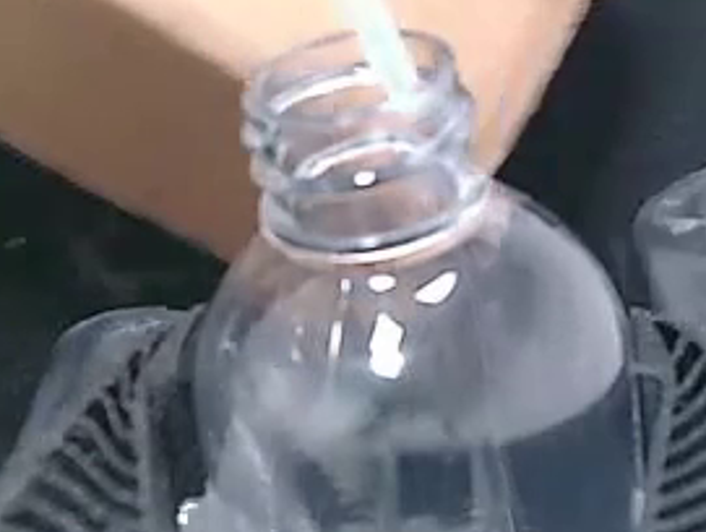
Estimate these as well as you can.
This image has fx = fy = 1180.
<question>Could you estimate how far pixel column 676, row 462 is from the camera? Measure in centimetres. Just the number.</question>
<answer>10.1</answer>
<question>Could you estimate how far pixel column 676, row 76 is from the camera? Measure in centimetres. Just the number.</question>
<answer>28.7</answer>
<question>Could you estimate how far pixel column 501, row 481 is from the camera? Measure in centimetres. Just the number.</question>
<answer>10.7</answer>
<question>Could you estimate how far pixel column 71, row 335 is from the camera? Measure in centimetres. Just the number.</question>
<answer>20.6</answer>
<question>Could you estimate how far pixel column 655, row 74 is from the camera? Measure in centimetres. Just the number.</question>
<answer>28.5</answer>
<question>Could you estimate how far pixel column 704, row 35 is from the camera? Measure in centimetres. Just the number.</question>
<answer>29.8</answer>
